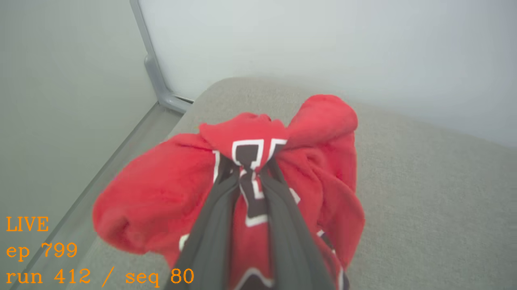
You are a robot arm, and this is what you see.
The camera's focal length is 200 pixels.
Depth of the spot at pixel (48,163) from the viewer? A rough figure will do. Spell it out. forty-three centimetres
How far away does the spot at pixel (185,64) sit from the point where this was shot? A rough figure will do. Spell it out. sixty-six centimetres
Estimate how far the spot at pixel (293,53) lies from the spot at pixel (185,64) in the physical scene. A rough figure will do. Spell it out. thirty-seven centimetres
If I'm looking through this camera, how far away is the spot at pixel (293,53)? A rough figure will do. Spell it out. fifty centimetres
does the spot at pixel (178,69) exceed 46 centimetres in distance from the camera yes
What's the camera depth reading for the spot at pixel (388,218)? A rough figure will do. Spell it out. twenty-four centimetres
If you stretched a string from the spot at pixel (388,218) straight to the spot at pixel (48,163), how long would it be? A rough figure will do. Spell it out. sixty-seven centimetres
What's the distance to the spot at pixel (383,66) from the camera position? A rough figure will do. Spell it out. forty-four centimetres
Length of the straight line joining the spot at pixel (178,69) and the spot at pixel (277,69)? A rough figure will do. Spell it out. thirty-six centimetres
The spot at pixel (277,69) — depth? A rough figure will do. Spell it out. fifty-five centimetres
